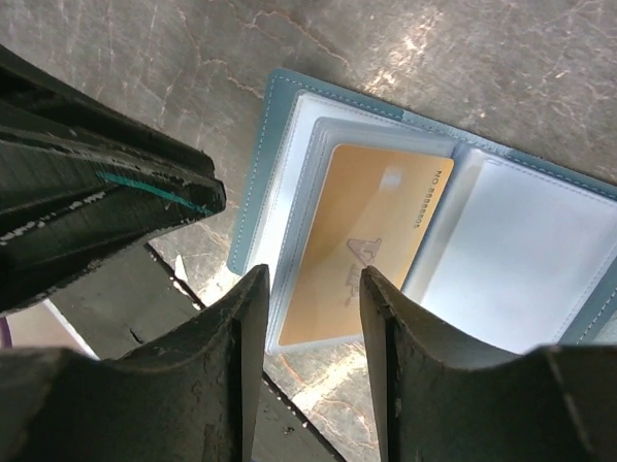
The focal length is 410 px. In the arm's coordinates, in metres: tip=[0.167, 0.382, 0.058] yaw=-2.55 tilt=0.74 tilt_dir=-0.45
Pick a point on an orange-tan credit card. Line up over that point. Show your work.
Orange-tan credit card: pixel (381, 194)
Going straight down, the gripper lands at: (355, 241)
Gap right in the picture: about 0.023 m
Gap up in the picture: about 0.031 m
Picture right, in the arm's axes = (cos(yaw), sin(yaw)) = (cos(-2.55), sin(-2.55)) = (-0.830, -0.558)
Picture up, in the arm's axes = (-sin(yaw), cos(yaw)) = (0.558, -0.830)
Move = gap right * picture right + gap up * picture up = 0.023 * (-0.830, -0.558) + 0.031 * (0.558, -0.830) = (-0.002, -0.039) m
Target = tip + move = (0.167, 0.382) + (-0.002, -0.039) = (0.165, 0.343) m
Length of the move = sqrt((-0.002)^2 + (-0.039)^2) = 0.039 m
Lined up already (within 0.02 m)? 0.039 >= 0.02, so no
